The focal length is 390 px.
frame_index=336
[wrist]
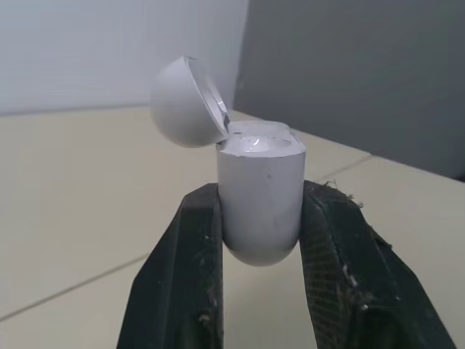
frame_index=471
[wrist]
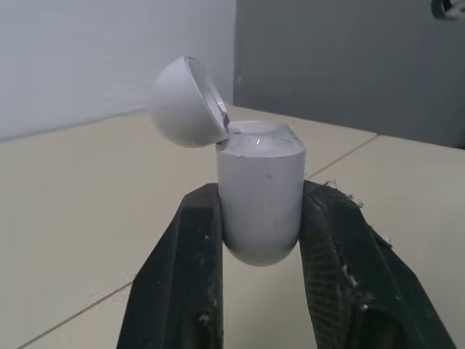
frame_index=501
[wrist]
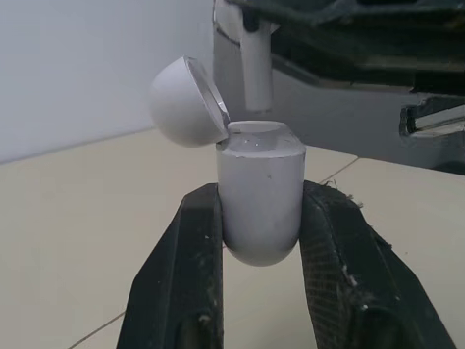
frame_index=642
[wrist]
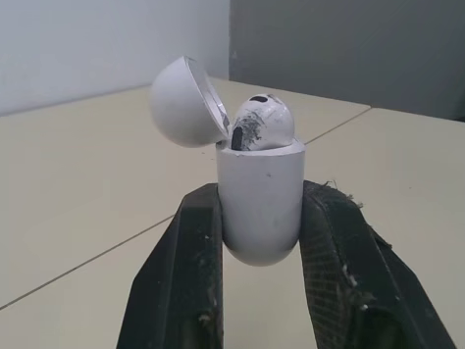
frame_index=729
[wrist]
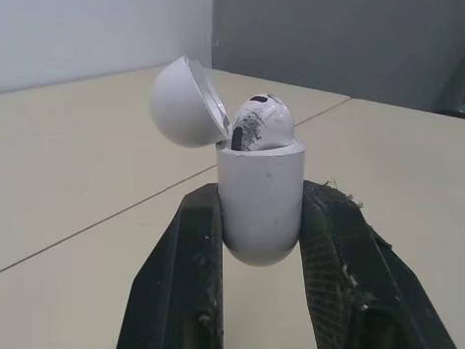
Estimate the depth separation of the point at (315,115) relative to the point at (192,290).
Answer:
~483 mm
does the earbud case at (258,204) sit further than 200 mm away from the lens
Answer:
no
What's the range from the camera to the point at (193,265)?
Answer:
~65 mm
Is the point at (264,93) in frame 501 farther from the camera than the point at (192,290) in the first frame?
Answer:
yes
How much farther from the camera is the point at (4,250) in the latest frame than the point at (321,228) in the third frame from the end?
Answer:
165 mm
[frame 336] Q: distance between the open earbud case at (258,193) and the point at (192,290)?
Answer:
~27 mm
